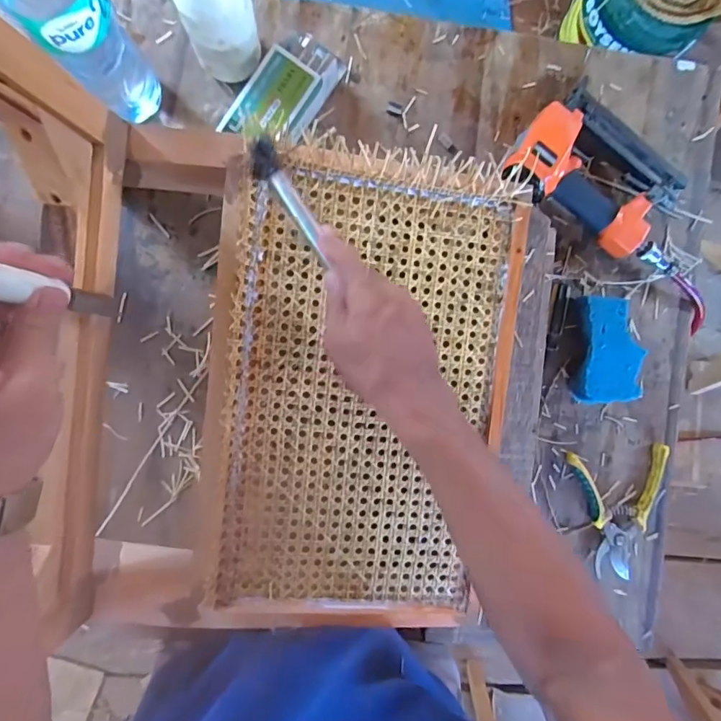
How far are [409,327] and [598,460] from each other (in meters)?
0.433

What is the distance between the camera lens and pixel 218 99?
55.9 centimetres

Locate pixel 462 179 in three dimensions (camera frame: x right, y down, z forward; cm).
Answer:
(10.2, -18.0, 46.2)

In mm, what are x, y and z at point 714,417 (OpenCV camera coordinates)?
(1115, 181, 1463)

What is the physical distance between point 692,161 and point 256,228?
57.2 centimetres

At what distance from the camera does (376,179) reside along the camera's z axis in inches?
18.34

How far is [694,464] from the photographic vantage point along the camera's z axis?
1486 millimetres

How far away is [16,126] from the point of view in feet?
1.154

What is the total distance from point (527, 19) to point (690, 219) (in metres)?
1.040

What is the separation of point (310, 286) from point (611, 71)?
1.579 feet

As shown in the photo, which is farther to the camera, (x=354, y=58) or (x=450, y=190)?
(x=354, y=58)

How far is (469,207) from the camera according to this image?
482 mm

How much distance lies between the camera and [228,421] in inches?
17.71

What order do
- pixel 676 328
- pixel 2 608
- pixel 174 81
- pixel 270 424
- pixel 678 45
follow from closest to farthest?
pixel 2 608, pixel 270 424, pixel 174 81, pixel 676 328, pixel 678 45

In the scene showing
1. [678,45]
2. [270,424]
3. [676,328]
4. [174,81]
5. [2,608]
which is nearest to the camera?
[2,608]

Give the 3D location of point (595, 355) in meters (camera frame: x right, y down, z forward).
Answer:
(0.289, -0.006, 0.571)

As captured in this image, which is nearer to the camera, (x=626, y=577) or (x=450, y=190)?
(x=450, y=190)

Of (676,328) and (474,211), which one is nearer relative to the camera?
(474,211)

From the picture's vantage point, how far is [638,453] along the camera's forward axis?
64.4 cm

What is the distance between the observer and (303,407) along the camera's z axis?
0.473m

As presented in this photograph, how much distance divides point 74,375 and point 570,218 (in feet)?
1.963

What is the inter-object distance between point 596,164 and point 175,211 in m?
0.538

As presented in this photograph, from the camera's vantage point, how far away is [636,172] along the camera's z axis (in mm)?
580
